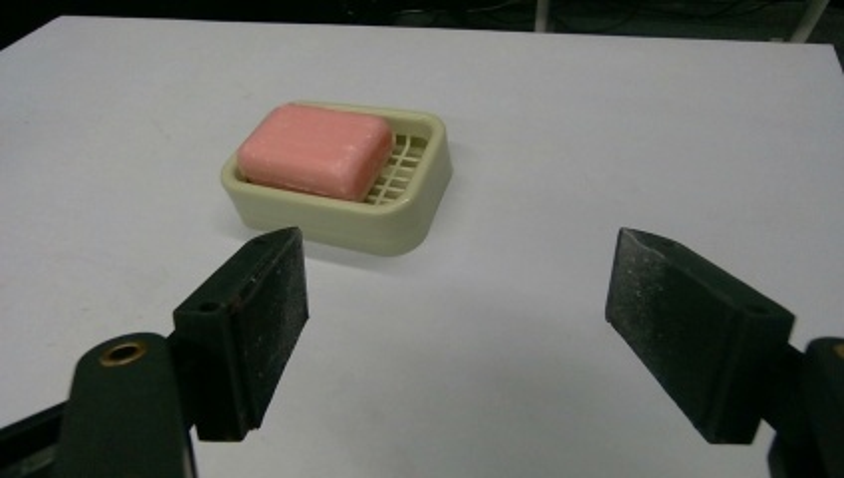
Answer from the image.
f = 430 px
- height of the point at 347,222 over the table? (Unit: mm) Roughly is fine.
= 24
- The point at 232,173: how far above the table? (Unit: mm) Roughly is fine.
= 32
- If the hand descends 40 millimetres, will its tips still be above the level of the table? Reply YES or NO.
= YES.
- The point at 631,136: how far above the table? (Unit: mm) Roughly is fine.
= 0
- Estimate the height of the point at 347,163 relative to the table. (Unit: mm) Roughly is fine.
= 43
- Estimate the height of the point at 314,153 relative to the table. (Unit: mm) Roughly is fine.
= 45
